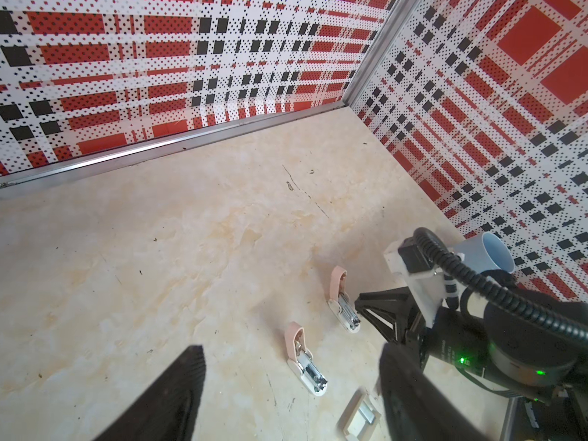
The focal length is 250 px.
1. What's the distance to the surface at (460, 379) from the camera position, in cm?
The camera is 45.6 cm from the surface at (460, 379).
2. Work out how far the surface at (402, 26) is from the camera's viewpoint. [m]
About 0.649 m from the camera.
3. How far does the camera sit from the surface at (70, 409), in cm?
Close to 25.6 cm.
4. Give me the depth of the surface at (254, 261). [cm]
41.0 cm, roughly.
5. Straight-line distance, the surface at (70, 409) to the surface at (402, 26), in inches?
Estimated: 36.4 in.
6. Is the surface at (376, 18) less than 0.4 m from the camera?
nope
